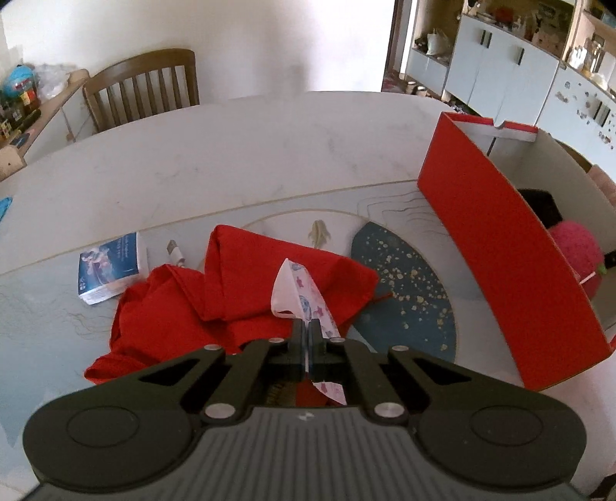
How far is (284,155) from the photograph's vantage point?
368 millimetres

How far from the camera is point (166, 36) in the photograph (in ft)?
2.450

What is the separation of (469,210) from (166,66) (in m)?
1.061

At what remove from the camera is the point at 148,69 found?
76.8cm

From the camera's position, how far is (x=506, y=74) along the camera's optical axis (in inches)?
54.85

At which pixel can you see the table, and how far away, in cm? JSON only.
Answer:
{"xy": [231, 154], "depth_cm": 36.6}

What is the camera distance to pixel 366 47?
3.340ft

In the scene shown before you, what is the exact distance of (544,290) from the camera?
166mm

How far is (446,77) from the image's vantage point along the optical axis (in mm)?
1990

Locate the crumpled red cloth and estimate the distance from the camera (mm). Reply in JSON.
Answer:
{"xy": [231, 293], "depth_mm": 212}

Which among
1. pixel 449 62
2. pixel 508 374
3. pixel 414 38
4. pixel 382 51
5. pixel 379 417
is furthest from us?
pixel 414 38

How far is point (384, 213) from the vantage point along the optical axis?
12.27 inches

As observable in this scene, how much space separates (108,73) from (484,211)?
118.2 centimetres

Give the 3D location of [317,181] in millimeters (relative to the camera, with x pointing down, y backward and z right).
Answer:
(-90, -338, 14)

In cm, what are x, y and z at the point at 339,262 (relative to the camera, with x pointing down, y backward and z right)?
(0.4, -24.1, 2.9)

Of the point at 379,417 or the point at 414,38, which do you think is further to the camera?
the point at 414,38

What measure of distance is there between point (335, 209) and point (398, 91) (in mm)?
2643

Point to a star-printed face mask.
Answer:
[298,287]

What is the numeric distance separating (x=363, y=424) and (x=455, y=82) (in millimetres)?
2752

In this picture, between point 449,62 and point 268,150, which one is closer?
point 268,150
